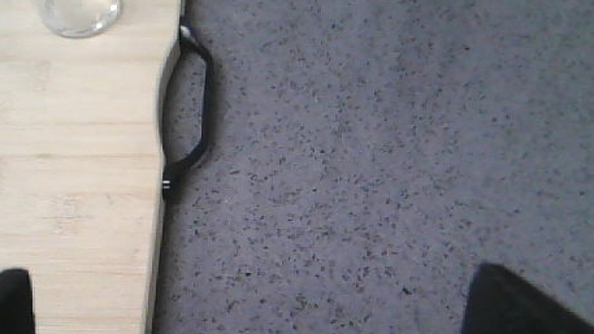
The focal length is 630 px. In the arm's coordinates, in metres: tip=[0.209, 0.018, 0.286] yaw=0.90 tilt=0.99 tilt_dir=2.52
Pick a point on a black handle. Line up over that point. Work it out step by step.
Black handle: at (174, 170)
Going straight down, the gripper lands: below the image
Gap right in the image ≈ -0.051 m
Gap up in the image ≈ 0.125 m
Image right, in the arm's axes = (cos(yaw), sin(yaw)) = (cos(0.90), sin(0.90)) = (0.622, 0.783)
Image up, in the arm's axes = (-sin(yaw), cos(yaw)) = (-0.783, 0.622)
Move = gap right * image right + gap up * image up = -0.051 * (0.622, 0.783) + 0.125 * (-0.783, 0.622) = (-0.130, 0.038) m
Goal = tip + move = (0.209, 0.018) + (-0.130, 0.038) = (0.079, 0.056) m
Length of the move = sqrt((-0.130)^2 + 0.038^2) = 0.135 m
Lined up before moving (within 0.02 m)? 0.135 >= 0.02, so no
